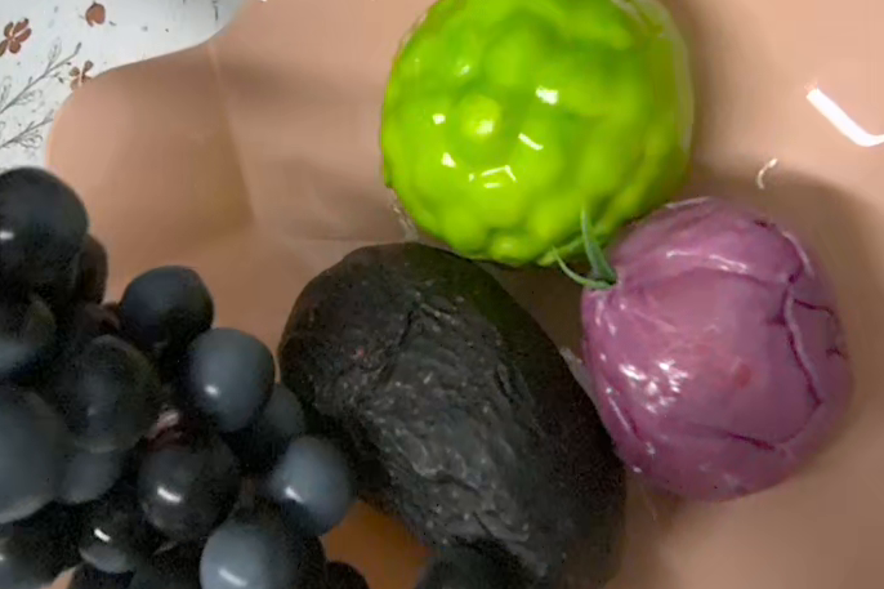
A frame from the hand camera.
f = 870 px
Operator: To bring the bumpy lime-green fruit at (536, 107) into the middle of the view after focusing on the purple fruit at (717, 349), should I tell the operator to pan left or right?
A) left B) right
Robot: A) left
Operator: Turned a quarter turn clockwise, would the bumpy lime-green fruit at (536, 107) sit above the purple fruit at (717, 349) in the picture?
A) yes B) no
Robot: A) yes
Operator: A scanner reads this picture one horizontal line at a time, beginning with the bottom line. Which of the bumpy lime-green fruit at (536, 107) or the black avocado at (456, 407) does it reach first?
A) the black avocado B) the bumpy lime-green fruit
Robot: A) the black avocado
